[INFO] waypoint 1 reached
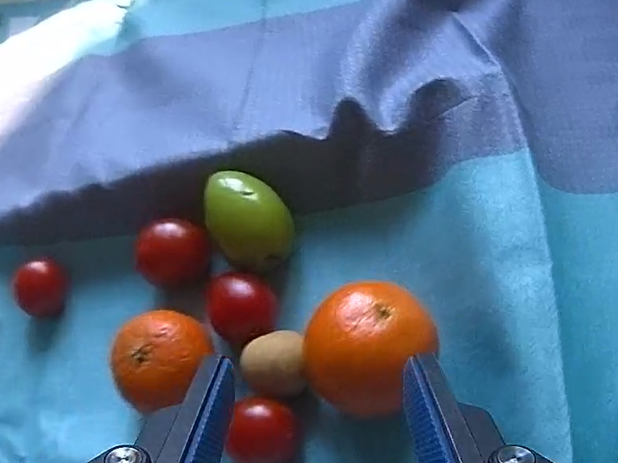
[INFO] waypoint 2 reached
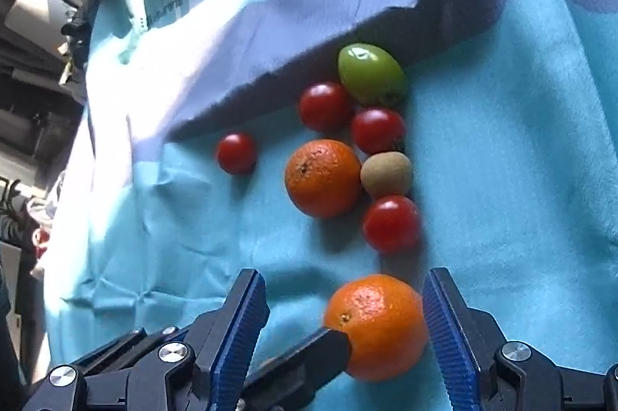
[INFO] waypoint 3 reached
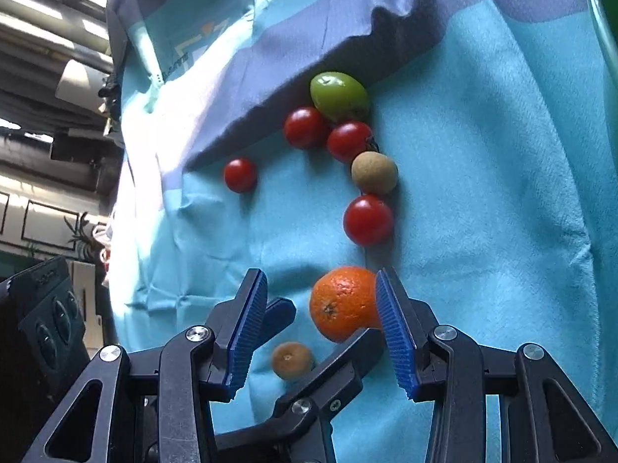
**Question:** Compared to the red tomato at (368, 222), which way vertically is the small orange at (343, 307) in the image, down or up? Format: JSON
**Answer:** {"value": "down"}

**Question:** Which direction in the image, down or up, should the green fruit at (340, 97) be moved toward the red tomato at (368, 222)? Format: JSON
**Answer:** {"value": "down"}

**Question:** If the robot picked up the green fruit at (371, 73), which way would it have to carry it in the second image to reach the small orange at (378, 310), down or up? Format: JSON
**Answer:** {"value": "down"}

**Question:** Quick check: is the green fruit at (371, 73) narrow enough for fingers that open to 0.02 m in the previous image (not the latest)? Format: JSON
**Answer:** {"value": false}

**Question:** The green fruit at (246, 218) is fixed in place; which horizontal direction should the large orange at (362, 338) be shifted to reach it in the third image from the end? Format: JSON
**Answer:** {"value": "left"}

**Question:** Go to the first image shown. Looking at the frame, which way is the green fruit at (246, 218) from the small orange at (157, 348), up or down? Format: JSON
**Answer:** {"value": "up"}

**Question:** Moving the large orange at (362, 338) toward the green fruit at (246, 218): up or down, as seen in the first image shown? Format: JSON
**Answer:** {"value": "up"}

